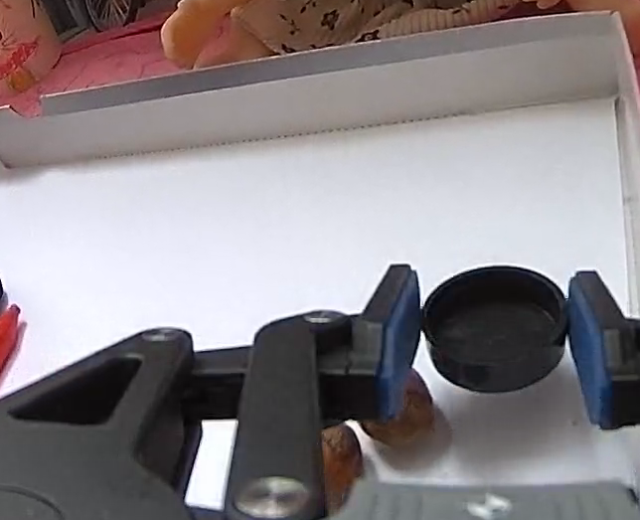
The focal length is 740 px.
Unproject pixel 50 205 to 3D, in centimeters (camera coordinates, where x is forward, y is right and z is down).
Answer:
(31.6, -12.1, -1.9)

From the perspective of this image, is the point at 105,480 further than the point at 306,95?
No

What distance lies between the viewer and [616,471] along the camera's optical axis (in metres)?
0.152

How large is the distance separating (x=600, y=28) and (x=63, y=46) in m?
0.364

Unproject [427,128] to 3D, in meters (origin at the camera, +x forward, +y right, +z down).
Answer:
(0.260, 0.038, -0.047)

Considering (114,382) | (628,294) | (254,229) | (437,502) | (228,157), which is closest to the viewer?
(437,502)

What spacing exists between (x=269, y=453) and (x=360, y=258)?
0.160 m

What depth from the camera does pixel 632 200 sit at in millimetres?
193

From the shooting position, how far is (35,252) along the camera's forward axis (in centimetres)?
29.6

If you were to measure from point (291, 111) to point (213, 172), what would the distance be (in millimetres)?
40

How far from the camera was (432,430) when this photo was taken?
178 millimetres

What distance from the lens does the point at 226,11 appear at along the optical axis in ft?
1.014

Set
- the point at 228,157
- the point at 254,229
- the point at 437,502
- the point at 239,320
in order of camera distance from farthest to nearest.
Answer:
the point at 228,157
the point at 254,229
the point at 239,320
the point at 437,502

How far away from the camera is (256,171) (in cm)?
27.9

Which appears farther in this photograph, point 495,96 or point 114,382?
point 495,96

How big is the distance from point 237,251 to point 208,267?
12 mm

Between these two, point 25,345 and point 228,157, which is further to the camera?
point 228,157

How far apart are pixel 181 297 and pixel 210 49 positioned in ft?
0.410

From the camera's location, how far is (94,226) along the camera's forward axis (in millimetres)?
293

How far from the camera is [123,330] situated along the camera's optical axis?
246mm

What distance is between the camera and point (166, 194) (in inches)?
11.41

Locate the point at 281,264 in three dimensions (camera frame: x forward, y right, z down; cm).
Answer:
(24.1, -1.2, 0.2)

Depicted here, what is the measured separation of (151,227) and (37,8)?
23.1cm
